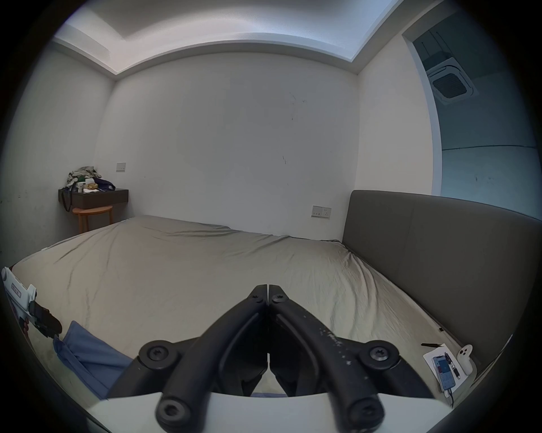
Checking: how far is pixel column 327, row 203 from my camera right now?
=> Somewhere near 135.4cm.
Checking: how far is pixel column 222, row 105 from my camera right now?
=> Somewhere near 117.6cm.
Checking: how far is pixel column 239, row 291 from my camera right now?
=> Somewhere near 55.7cm.
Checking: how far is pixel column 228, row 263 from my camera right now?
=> Somewhere near 76.4cm.
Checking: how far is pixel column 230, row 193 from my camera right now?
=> Somewhere near 131.6cm.
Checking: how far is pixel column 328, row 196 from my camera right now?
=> Somewhere near 134.3cm.
